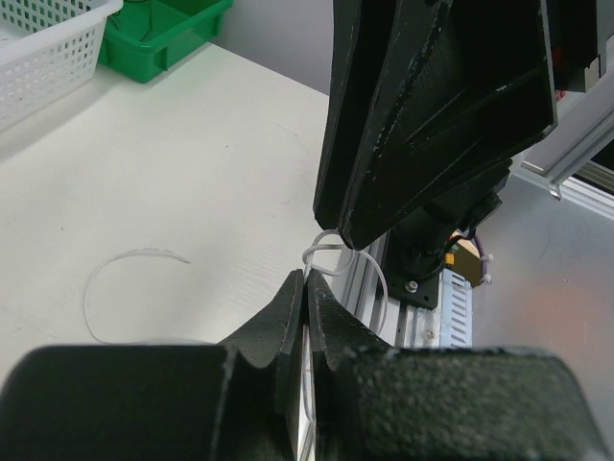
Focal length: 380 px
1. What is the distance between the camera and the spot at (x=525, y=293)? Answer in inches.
The depth is 19.1 inches.
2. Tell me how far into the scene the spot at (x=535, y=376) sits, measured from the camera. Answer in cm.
I'd say 3.2 centimetres.
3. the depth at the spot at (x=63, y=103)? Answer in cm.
43.7 centimetres.
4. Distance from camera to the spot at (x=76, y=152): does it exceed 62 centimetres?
no
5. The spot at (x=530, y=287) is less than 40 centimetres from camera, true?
no
